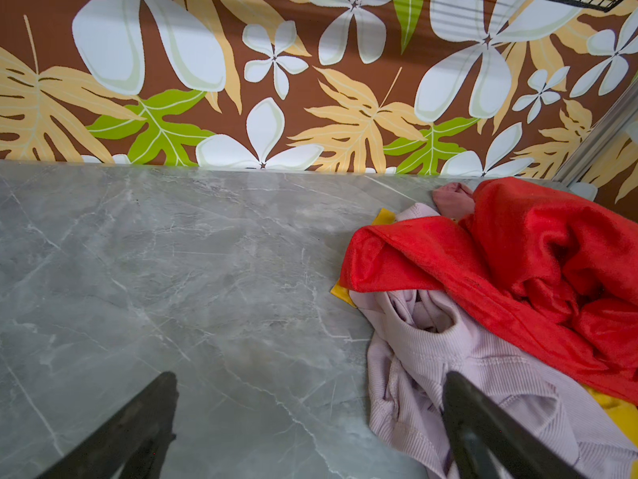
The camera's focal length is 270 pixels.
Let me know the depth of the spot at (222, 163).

48.6 centimeters

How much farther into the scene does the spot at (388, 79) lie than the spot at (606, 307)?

23.6 centimeters

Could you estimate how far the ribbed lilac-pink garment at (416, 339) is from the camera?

21.2 centimeters

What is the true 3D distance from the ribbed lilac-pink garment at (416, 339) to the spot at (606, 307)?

14.4 centimeters

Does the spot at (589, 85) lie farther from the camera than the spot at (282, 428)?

yes

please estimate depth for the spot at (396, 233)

25.0 centimeters

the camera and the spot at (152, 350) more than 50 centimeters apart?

no

